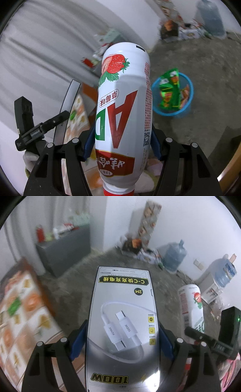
How far does the camera sit from the dark grey cabinet at (x=63, y=256)? A rough figure will do.
about 71 centimeters
Tell me how far into the scene the floor at (x=84, y=286) sits, measured from the camera. A rough figure will do.
about 80 centimeters
What's the z-distance of the spot at pixel (x=90, y=225) from the camera? A rough figure will do.
about 82 centimeters
How far away from the viewer does the spot at pixel (x=167, y=323) sit? A rough figure will do.
about 74 centimeters
